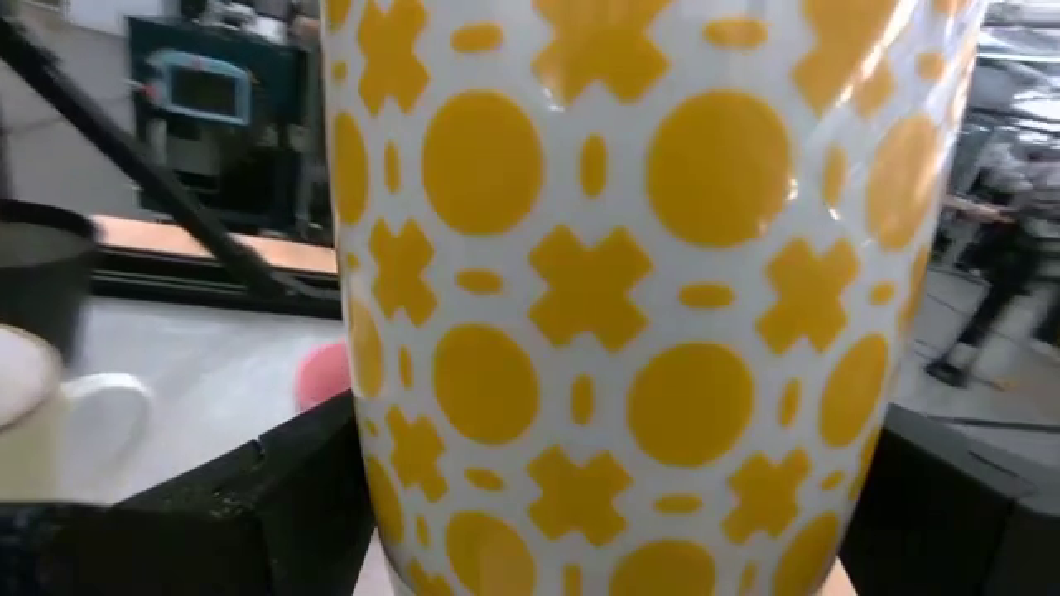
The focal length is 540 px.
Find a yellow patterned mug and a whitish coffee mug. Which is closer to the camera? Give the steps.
Yellow patterned mug: at (638, 173), depth ≈ 5.0 cm
Whitish coffee mug: at (53, 421), depth ≈ 22.6 cm
Depths: 5.0 < 22.6
Answer: yellow patterned mug
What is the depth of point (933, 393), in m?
2.882
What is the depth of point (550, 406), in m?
0.057
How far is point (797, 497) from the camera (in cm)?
6.2
